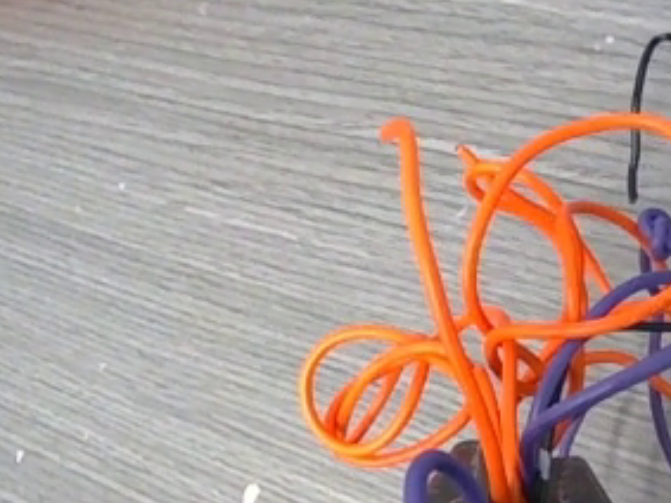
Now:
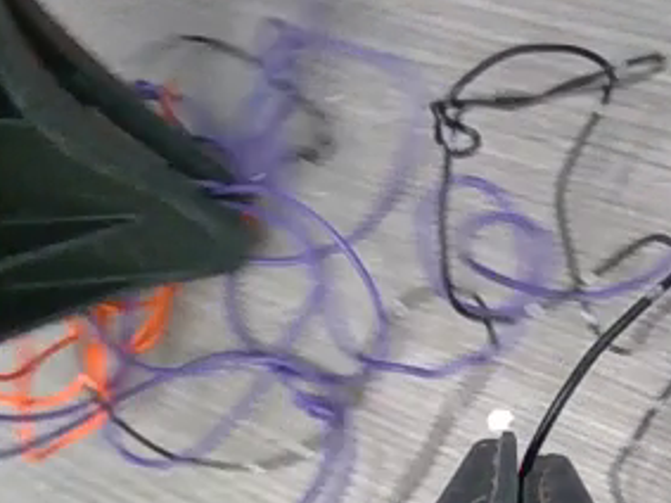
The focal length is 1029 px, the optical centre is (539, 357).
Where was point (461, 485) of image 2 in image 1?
on the gripper
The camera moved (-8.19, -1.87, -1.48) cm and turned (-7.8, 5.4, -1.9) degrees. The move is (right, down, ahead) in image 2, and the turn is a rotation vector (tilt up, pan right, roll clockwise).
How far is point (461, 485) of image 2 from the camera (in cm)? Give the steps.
Same point in image 1: it moves with the camera, so can't triangulate
Depth by eye ≈ 12.6 cm
